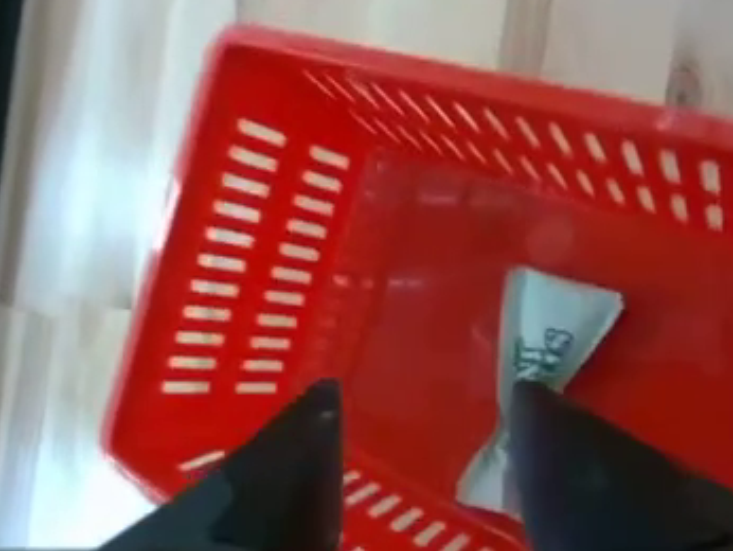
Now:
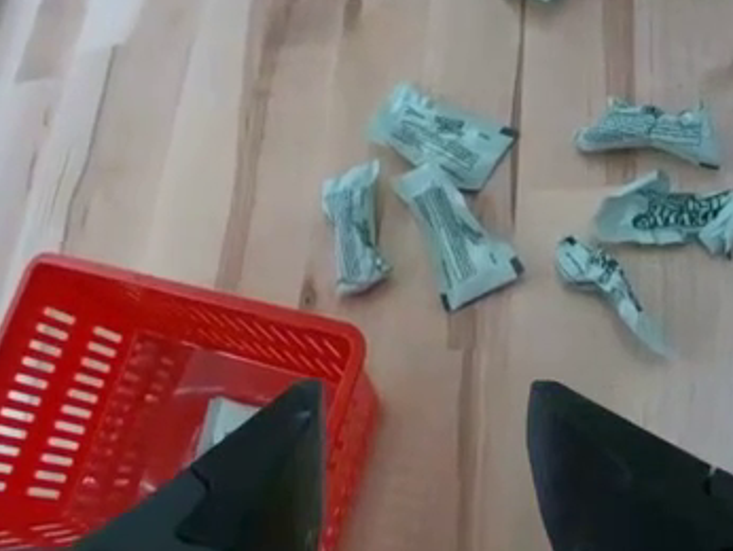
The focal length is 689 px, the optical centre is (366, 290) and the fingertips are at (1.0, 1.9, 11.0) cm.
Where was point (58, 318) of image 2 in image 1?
[260, 137]
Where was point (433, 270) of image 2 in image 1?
out of view
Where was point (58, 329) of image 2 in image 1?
[261, 154]
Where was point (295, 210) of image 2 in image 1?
out of view
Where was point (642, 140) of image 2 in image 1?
out of view
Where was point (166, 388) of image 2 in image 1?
[425, 239]
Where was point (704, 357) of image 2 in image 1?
out of view
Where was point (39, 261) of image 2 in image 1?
[228, 42]
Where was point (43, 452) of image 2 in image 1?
[252, 336]
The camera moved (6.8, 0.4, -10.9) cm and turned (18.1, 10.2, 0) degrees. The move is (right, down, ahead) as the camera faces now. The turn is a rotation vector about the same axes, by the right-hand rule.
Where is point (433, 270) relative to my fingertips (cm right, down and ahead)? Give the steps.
In image 1: out of view, so can't triangulate
Depth ≈ 26.5 cm
Right of the camera = (x - centre x) * depth / focal length = (433 - 366) * 26.5 / 689 = 2.6 cm
Down from the camera = (y - centre y) * depth / focal length = (270 - 290) * 26.5 / 689 = -0.8 cm
Offset = (right, down, depth) - fingertips = (2.6, -0.8, 26.5) - (1.0, 1.9, 11.0) = (1.6, -2.7, 15.5) cm
Would closing now pinch that exact spot? no
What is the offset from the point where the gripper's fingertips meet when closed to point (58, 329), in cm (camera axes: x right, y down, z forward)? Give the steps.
In image 1: (261, 154)
Lens distortion: small
Corrected for the turn = (261, 154) rotated by (-18.1, -10.2, 0) degrees = (132, 373)
Disparity in x = 132 - 58 = 74 px
Pixels from centre = 132 - 366 = -234 px
Depth = (focal length * move right - pixels from centre * move ahead) / disparity = (689 * 6.8 - (-234) * (-10.9)) / 74 = (4685.2 - 2550.6) / 74 = 2134.6 / 74 = 28.8 cm
Right of the camera = (x - centre x) * depth / focal length = (58 - 366) * 28.8 / 689 = -12.9 cm
Down from the camera = (y - centre y) * depth / focal length = (329 - 290) * 28.8 / 689 = 1.6 cm
Offset = (right, down, depth) - fingertips = (-12.9, 1.6, 28.8) - (1.0, 1.9, 11.0) = (-13.9, -0.3, 17.8) cm
Would closing now pinch that exact spot? no
